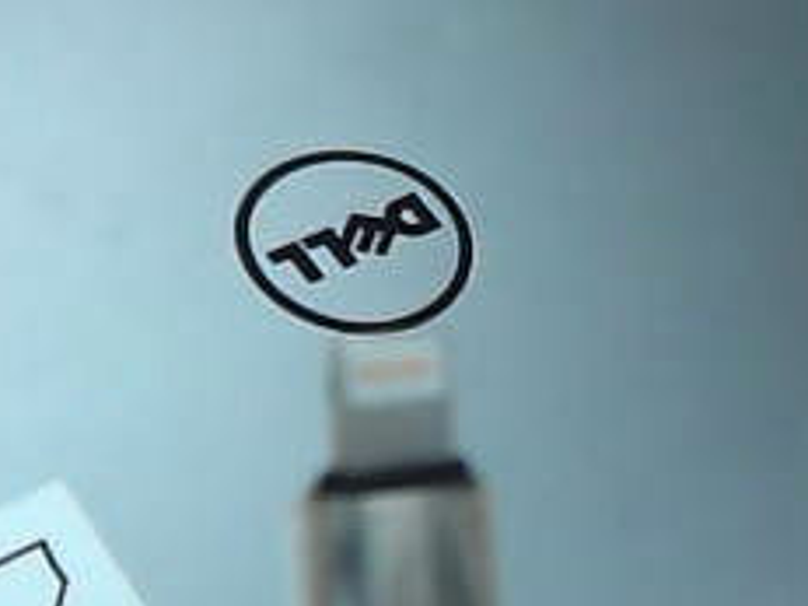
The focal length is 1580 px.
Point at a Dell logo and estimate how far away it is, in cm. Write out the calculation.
Pixel: (355, 246)
Endpoints: (236, 241), (470, 241)
Apparent size = 470 - 236 = 234 px
Physical size ≈ 4.0 cm
Depth = focal length × physical size / apparent size = 1580 × 4.0 / 234 = 27.0 cm
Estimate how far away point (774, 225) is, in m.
0.296
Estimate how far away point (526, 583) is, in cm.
24.0
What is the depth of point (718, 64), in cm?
31.8
